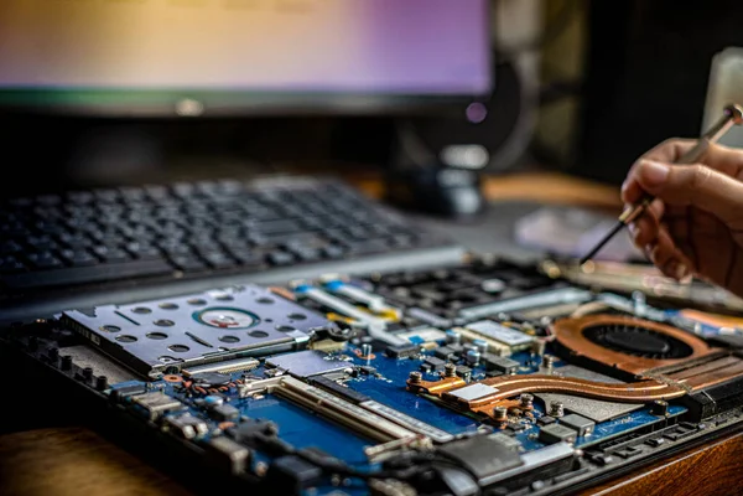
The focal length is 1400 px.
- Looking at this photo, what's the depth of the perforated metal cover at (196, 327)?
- Depth: 21.4 inches.
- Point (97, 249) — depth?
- Looks like 23.8 inches.
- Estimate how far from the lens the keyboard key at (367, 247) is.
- The keyboard key at (367, 247) sits about 26.5 inches away.
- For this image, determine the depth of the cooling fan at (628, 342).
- The cooling fan at (628, 342) sits about 22.2 inches away.
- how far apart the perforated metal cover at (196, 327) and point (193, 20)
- Around 10.0 inches.
